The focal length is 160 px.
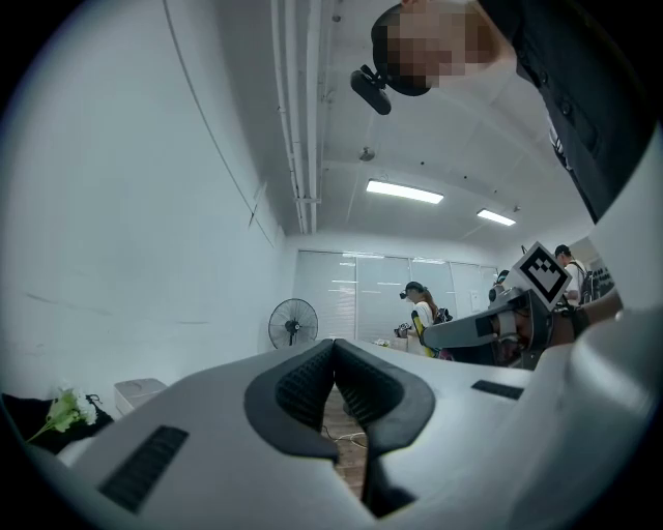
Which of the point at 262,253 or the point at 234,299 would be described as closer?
the point at 234,299

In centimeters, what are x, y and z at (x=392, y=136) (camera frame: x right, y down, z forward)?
(89.8, -189.7, 189.5)

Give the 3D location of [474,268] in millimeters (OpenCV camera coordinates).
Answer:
(3418, 162, 2987)

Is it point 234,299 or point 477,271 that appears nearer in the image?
point 234,299

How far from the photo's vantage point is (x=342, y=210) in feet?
10.042

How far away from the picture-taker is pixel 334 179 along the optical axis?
8.611 feet

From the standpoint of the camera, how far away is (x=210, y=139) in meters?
0.667

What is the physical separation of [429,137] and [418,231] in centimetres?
187.7

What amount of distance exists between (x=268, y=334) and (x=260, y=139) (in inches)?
90.01

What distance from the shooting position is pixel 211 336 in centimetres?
83.2

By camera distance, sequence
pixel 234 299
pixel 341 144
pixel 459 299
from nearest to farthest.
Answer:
pixel 234 299
pixel 341 144
pixel 459 299

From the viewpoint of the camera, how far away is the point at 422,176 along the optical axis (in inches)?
90.13

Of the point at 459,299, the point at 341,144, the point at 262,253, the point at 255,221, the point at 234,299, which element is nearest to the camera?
the point at 234,299

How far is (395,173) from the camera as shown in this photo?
2317mm

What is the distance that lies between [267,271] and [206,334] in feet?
3.917

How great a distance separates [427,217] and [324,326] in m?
3.280

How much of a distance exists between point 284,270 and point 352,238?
1.354 metres

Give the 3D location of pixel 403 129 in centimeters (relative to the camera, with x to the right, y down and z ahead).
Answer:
(104.6, -194.7, 177.6)

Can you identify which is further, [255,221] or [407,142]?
[407,142]

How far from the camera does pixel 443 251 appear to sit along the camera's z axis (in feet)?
9.951

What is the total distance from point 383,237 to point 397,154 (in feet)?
4.959

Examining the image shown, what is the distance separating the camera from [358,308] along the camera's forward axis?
7.973 feet

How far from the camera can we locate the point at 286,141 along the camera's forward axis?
1246 millimetres
